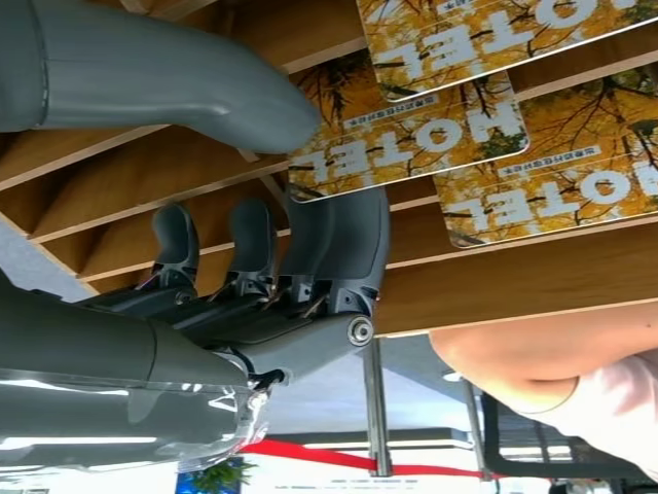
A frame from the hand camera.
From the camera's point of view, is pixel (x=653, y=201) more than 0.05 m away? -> Yes.
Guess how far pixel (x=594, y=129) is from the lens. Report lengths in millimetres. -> Roughly 106 mm.
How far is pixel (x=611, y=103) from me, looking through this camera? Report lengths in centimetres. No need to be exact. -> Roughly 11 cm.
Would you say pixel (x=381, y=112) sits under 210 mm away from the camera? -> Yes.
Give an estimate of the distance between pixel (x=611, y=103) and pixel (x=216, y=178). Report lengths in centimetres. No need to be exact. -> Roughly 10 cm.
